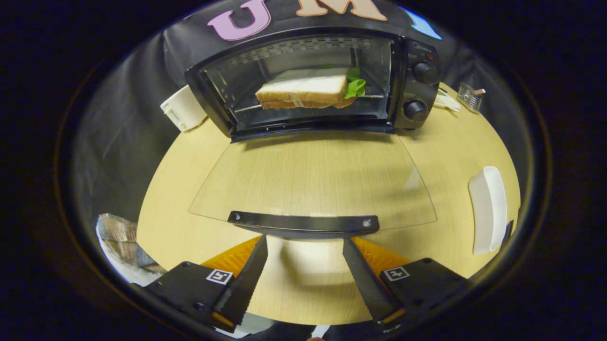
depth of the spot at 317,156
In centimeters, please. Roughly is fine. 22 centimeters, roughly.
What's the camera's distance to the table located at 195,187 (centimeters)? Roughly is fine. Approximately 24 centimeters.
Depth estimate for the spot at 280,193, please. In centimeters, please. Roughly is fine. 20 centimeters or so.
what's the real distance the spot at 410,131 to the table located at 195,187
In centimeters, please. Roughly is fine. The distance is about 41 centimeters.
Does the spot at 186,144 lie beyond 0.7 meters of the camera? No
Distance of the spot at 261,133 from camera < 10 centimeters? No
